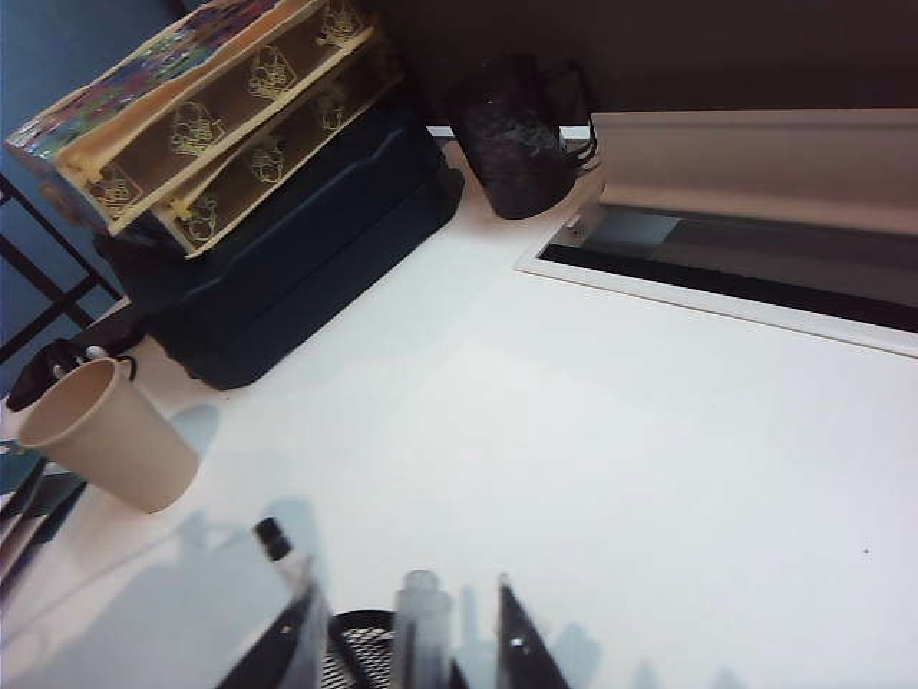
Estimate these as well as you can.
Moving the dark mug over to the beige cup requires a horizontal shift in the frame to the left.
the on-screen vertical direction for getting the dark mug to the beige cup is down
